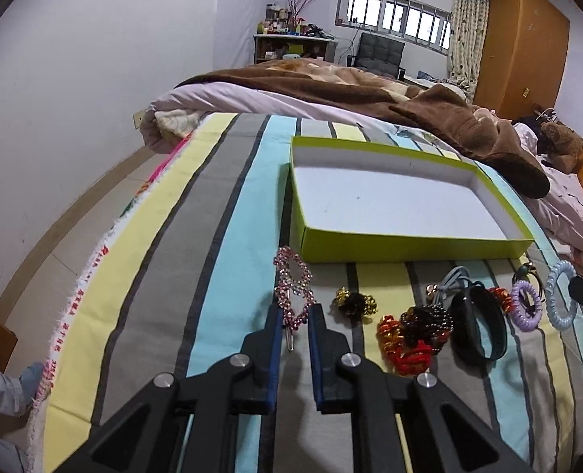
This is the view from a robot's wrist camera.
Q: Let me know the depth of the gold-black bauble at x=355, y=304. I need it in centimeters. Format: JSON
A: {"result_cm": 14.7}
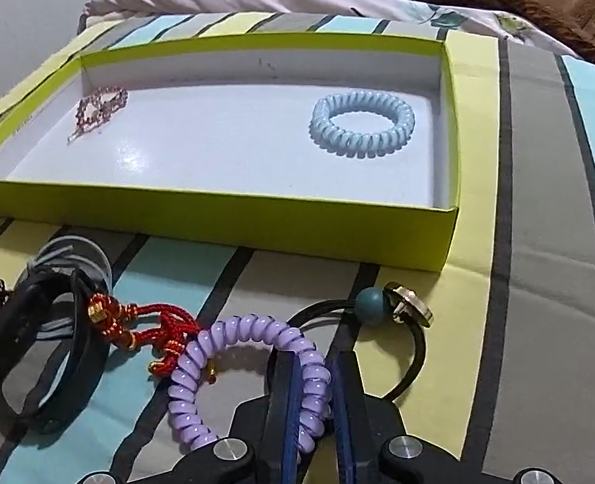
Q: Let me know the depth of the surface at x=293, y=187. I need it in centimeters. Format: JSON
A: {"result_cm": 19.7}
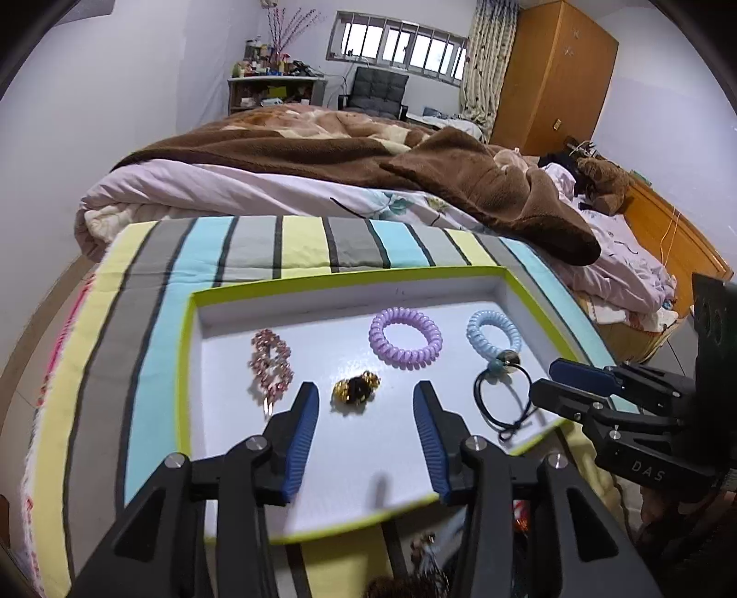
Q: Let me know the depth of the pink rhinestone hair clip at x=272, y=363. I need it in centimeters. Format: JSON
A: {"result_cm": 17.2}
